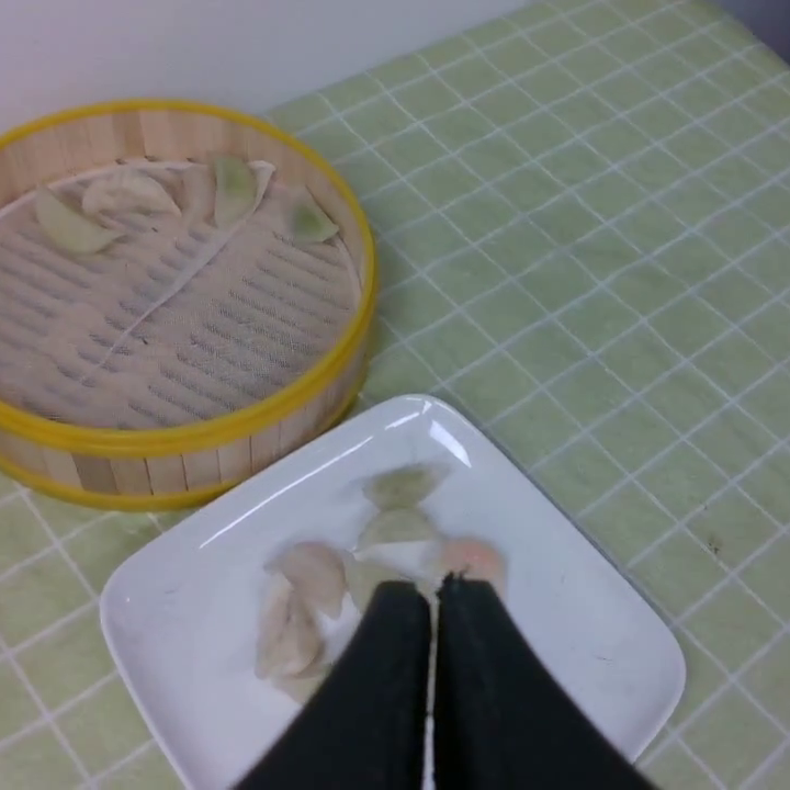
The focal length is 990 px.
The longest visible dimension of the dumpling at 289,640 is 1.9 inches.
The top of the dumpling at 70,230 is 2.0 inches above the work surface.
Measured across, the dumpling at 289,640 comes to 1.1 inches.
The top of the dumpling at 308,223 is 1.7 inches above the work surface.
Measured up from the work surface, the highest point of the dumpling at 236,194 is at 2.0 inches.
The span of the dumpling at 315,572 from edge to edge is 1.6 inches.
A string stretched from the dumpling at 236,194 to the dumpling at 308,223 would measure 1.9 inches.
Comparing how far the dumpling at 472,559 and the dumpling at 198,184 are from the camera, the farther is the dumpling at 198,184.
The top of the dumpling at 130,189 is 1.9 inches above the work surface.
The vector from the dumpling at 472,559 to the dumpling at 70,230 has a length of 12.2 inches.
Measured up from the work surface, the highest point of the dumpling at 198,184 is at 1.8 inches.
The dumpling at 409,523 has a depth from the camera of 21.6 inches.
